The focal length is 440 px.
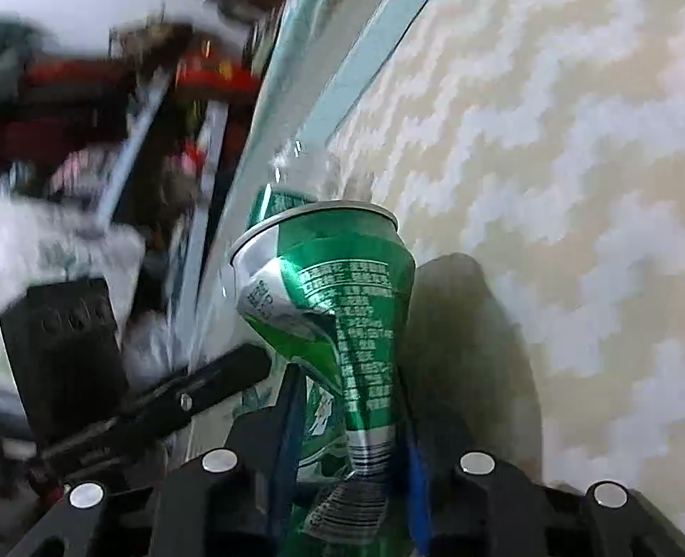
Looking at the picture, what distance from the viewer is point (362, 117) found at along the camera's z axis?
0.244 meters

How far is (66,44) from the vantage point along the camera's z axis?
2.045 meters

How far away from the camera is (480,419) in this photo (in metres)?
0.107

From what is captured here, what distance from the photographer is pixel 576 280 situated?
9.0 centimetres

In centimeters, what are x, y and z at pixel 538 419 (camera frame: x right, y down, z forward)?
(4.5, 3.2, 9.0)

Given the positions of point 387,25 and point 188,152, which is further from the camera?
point 188,152

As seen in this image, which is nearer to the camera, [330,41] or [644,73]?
[644,73]

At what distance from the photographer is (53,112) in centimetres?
163.2

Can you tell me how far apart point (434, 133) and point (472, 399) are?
0.337ft

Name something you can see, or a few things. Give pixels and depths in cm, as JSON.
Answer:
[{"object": "can", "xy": [341, 361], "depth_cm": 9.5}, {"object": "bed", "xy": [668, 176], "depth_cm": 7.0}]

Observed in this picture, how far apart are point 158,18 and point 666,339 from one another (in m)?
2.615

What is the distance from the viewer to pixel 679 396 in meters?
0.060

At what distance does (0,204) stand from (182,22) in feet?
4.681

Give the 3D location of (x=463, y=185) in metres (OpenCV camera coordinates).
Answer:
(0.040, -0.030, 0.138)

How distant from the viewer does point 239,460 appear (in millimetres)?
79

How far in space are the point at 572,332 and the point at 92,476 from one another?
192 millimetres

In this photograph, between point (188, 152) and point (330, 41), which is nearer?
point (330, 41)

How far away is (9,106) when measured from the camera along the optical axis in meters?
1.554
